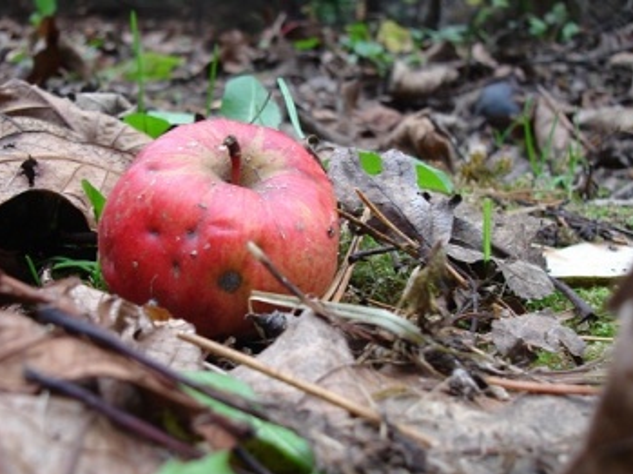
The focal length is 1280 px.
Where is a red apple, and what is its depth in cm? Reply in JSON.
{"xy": [216, 222], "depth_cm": 35.6}
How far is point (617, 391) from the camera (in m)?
0.241
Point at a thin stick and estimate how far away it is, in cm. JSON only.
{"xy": [301, 385], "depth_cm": 30.2}
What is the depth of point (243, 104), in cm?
54.1
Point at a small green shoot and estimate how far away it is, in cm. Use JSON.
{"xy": [265, 434], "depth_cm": 28.0}
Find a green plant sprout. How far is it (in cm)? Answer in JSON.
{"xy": [138, 64], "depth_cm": 58.1}
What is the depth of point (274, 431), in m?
0.282
